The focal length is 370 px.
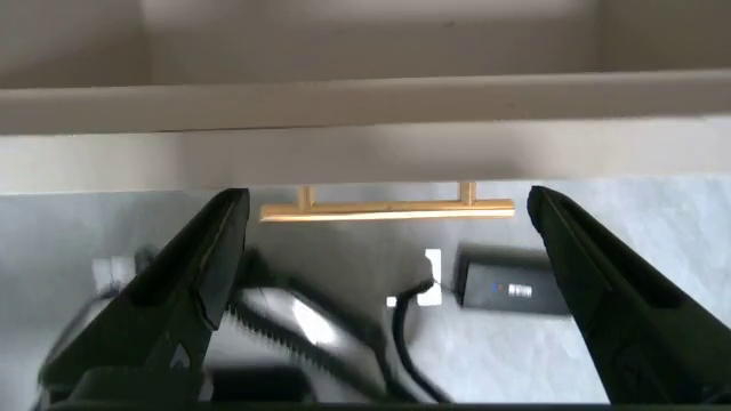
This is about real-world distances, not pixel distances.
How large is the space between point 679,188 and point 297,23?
0.69 meters

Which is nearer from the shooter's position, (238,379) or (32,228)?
(238,379)

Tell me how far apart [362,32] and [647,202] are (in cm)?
62.6

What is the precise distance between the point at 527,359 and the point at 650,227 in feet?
1.04

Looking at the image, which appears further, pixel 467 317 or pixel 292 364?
pixel 467 317

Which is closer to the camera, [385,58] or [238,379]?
[385,58]

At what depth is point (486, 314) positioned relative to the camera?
2.186ft

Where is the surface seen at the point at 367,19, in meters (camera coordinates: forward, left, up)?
(0.281, -0.002, 0.139)

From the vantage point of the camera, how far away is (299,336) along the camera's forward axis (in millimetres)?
447

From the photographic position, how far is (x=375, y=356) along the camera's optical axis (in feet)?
1.55

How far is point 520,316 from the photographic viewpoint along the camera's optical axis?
26.23 inches

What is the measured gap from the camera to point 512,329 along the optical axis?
67.0 cm

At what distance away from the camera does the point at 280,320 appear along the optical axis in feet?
1.46

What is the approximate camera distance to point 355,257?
69.4cm

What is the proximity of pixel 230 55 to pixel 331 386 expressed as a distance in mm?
381

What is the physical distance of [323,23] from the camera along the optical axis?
28.7cm

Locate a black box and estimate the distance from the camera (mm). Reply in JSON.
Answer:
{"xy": [509, 284], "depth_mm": 626}

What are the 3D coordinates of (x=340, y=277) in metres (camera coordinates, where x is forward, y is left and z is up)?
(0.701, 0.045, -0.140)
